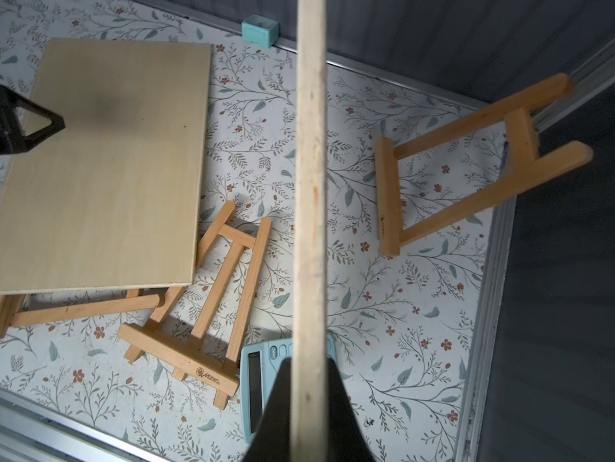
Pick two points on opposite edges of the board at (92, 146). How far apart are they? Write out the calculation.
True size ≈ 44.6 cm
Opposite edges: (81, 289), (101, 41)
Size in the image = √((101 - 81)² + (289 - 41)²) = 249 px
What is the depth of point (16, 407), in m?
0.40
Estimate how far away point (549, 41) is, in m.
0.41
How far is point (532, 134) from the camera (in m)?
0.27
